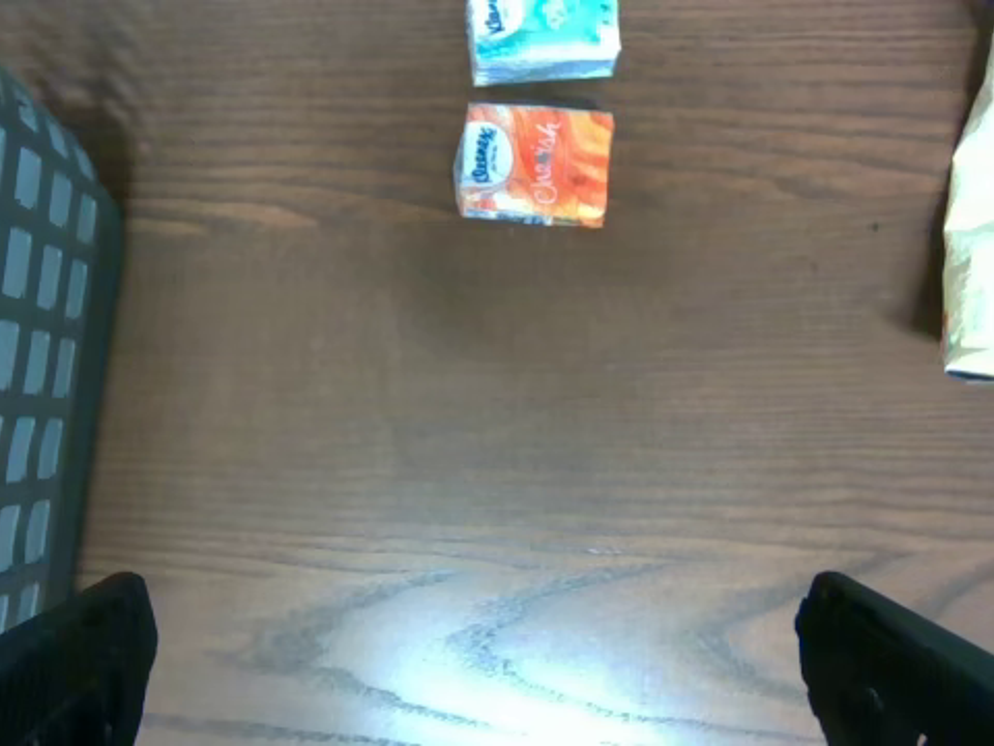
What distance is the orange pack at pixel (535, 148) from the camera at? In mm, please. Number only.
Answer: 328
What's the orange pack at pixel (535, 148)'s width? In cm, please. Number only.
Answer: 7.2
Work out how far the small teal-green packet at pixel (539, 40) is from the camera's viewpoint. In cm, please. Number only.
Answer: 33.3
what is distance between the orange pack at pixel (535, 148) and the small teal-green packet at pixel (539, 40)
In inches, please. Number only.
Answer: 2.2
